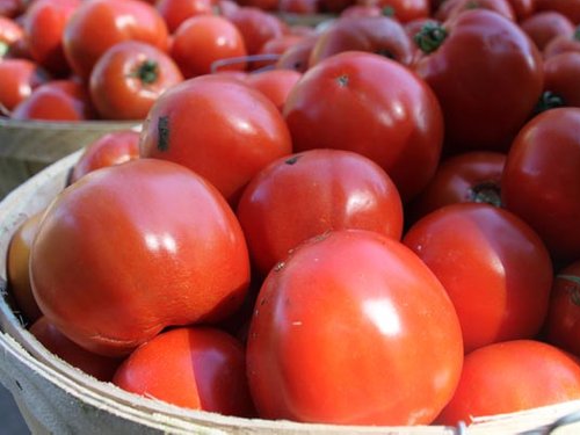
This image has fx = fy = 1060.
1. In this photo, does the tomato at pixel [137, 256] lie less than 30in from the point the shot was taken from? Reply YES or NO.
YES
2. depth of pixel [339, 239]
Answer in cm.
39.2cm
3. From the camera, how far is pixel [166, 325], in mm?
413mm
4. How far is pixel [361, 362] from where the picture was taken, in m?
0.364m
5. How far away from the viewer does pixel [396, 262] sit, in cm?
38.7cm
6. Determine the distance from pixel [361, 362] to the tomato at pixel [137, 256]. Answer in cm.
9.7cm
